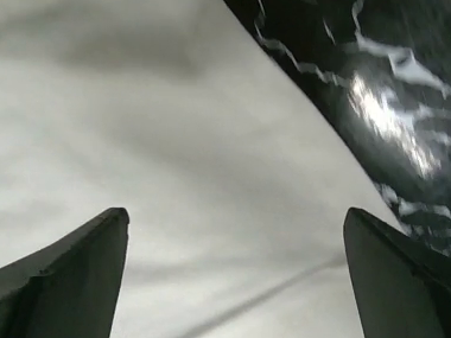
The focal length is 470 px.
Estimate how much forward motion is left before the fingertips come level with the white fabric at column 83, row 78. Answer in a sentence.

The approach depth from the fingertips to the white fabric at column 83, row 78 is about 8.1 cm.

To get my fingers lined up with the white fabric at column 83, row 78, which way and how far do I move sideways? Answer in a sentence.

The side-to-side move that centers the gripper on the white fabric at column 83, row 78 is 6.8 cm to the left.

